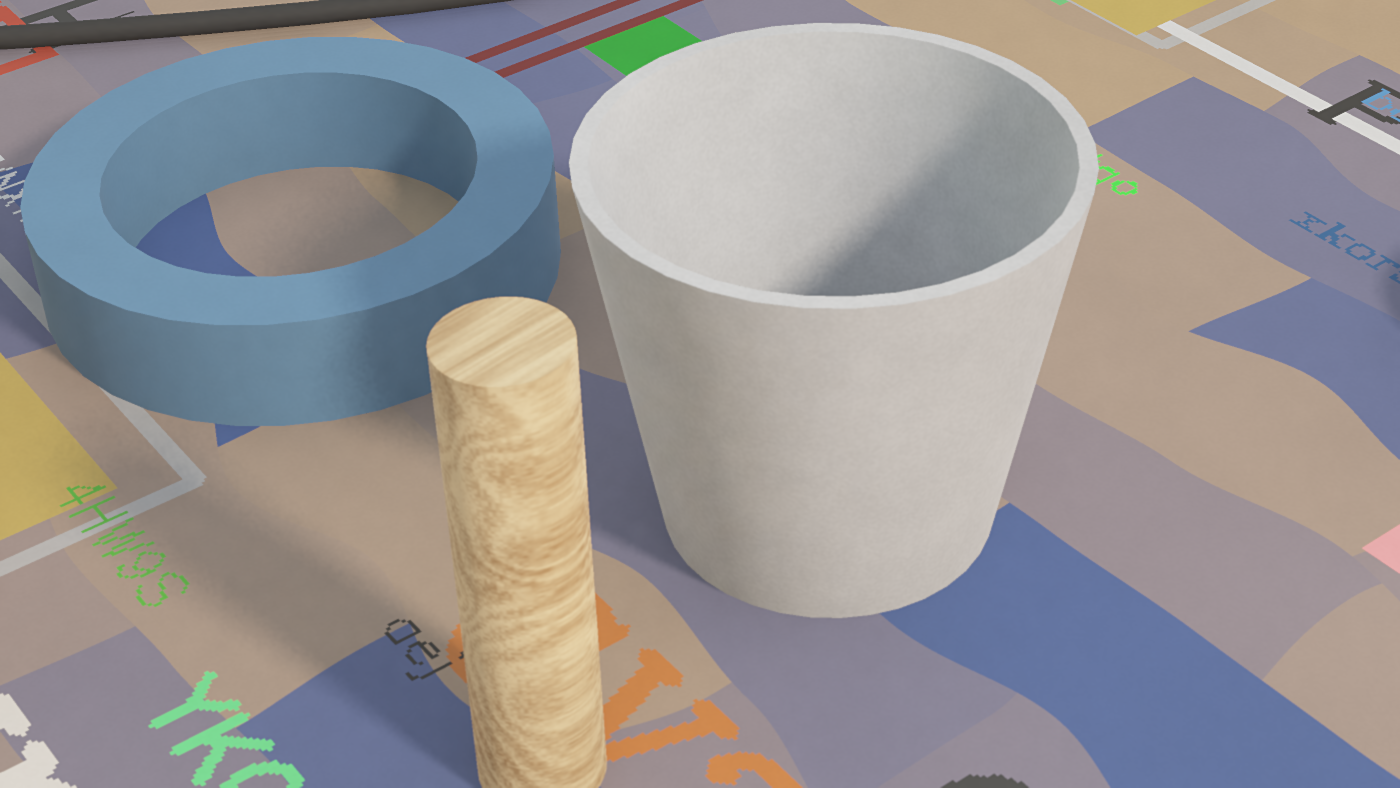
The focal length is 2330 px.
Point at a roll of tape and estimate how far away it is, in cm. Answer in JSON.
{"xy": [296, 320], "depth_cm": 43.0}
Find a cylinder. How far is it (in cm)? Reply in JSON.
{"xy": [520, 540], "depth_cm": 33.0}
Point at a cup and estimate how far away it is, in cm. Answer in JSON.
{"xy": [831, 393], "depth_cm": 35.7}
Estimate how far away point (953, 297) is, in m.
0.35
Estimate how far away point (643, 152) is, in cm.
40.0
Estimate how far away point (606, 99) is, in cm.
39.1
